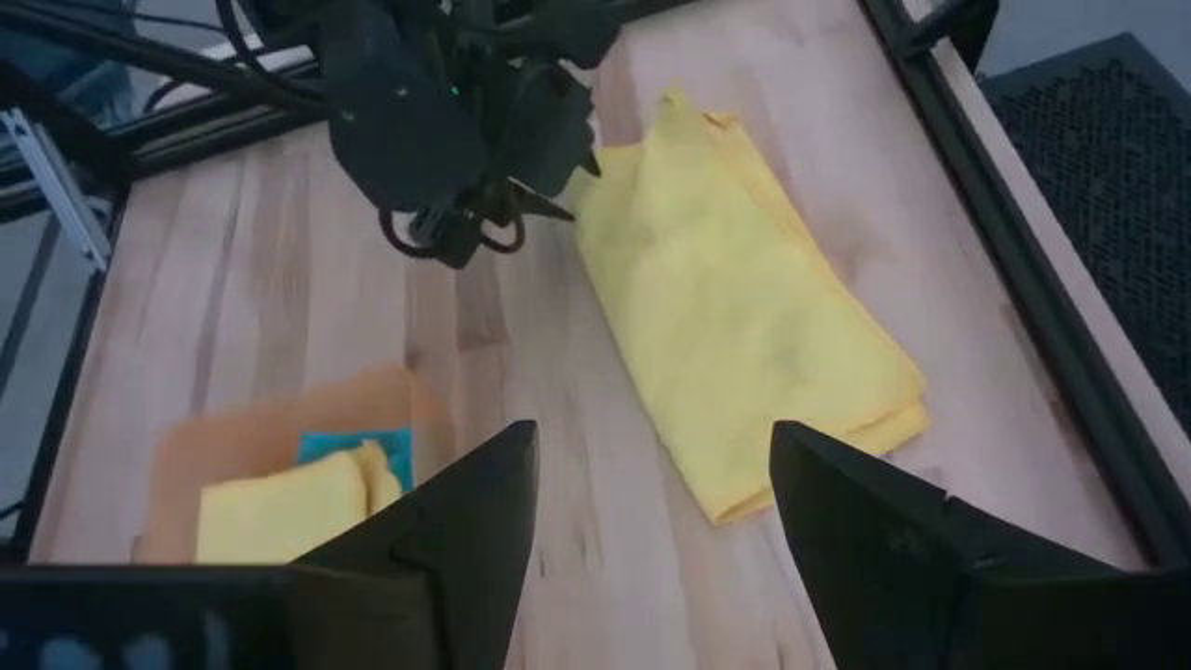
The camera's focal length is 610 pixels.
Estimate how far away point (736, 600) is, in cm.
33.1
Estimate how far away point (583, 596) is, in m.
0.352
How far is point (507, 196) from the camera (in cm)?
35.6
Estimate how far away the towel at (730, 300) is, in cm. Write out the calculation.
True span ≈ 15.0 cm
Edges: (626, 362), (818, 249)
Apparent span = √((818 − 626)² + (362 − 249)²) = 223 px
Distance = focal length × true span ÷ apparent span = 610 × 15.0 ÷ 223 = 41.0 cm
